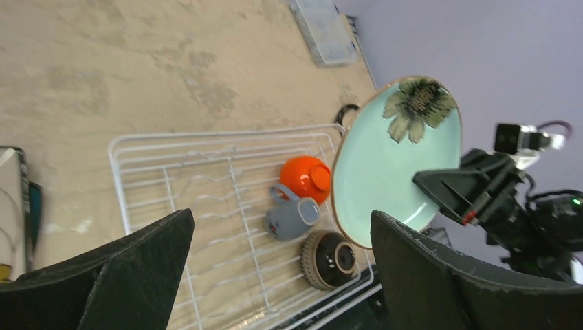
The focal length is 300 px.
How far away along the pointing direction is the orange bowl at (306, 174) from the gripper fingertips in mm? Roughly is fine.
270

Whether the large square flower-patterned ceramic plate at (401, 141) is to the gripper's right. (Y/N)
Y.

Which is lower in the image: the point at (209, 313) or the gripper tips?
The point at (209, 313).

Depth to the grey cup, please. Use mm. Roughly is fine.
471

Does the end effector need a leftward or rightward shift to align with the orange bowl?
right

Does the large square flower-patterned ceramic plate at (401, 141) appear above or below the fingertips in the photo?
Above.

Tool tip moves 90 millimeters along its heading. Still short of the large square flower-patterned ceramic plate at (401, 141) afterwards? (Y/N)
Y.

